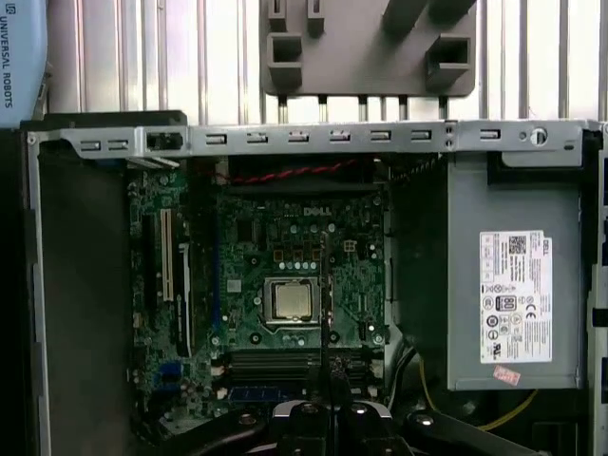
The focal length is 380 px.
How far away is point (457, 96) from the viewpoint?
36.8 centimetres

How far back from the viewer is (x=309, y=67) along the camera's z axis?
363 mm

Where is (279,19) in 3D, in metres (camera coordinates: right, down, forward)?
(-0.021, -0.194, 0.339)

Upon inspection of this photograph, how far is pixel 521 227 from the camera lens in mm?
218

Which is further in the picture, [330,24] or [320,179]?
[330,24]

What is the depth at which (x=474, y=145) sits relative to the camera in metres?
0.203

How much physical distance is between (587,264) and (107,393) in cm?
36.6

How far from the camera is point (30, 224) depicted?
210 millimetres

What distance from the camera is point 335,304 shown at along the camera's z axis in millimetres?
364

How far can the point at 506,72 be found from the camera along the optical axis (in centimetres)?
36.7

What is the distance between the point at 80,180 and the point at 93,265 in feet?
0.222

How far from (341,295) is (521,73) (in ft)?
0.921

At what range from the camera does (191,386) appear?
365 mm

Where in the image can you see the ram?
(325, 304)

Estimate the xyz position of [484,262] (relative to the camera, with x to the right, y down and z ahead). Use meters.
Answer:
(0.106, 0.017, 0.219)

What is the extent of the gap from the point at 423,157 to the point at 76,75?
0.341 metres

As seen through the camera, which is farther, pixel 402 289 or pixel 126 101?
pixel 126 101

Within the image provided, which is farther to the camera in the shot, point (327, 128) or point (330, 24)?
point (330, 24)

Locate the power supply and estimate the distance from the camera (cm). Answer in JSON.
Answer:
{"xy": [513, 294], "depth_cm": 21.9}
